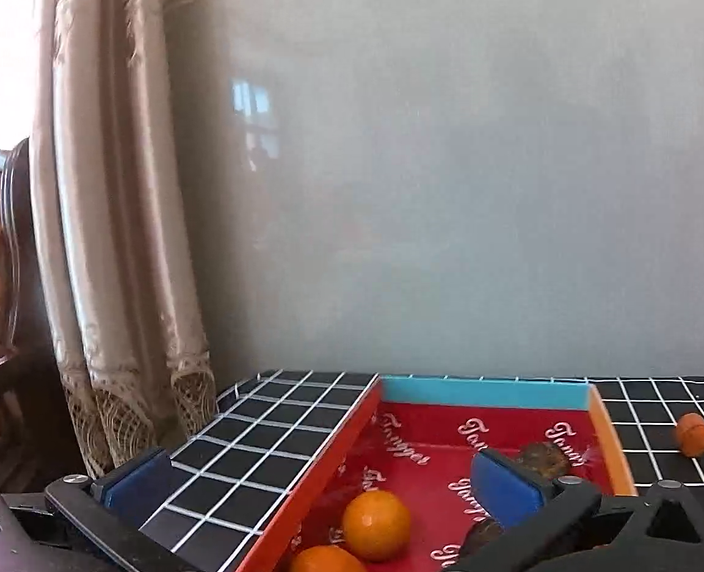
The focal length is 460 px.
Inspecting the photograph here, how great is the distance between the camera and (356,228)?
0.536 m

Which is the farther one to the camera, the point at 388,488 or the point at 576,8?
the point at 576,8

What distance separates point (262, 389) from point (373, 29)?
1.447 ft

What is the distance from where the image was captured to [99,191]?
47.7 centimetres

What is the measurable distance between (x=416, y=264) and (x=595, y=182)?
0.227 meters

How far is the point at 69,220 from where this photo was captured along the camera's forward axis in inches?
18.14

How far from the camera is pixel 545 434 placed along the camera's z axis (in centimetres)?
31.2

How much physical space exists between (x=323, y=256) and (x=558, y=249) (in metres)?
0.275

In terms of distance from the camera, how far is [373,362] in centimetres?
55.6

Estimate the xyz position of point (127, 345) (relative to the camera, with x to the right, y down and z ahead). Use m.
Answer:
(-0.274, 0.068, 0.508)

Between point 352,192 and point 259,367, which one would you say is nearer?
point 352,192

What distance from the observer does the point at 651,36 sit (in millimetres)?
382

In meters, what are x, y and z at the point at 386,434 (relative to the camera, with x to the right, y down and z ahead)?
(0.029, 0.119, 0.353)

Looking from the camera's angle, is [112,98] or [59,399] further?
[59,399]

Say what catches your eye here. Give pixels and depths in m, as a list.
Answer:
- box (323,464): 0.238 m

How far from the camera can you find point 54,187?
0.466 metres

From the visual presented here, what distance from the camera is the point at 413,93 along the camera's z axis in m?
0.486

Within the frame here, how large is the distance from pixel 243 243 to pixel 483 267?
0.302 m
